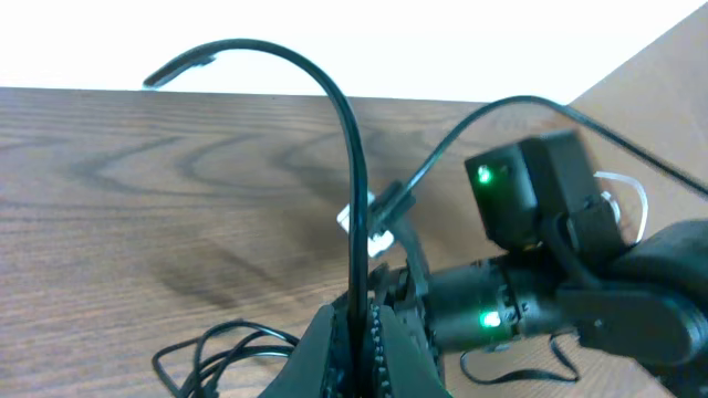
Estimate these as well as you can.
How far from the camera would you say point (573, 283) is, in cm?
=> 19.5 cm
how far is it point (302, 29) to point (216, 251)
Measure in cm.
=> 26.4 cm
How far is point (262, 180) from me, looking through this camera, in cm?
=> 43.3 cm
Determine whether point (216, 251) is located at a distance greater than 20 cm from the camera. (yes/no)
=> yes
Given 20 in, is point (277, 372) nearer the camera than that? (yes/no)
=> yes
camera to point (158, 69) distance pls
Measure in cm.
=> 39.3 cm
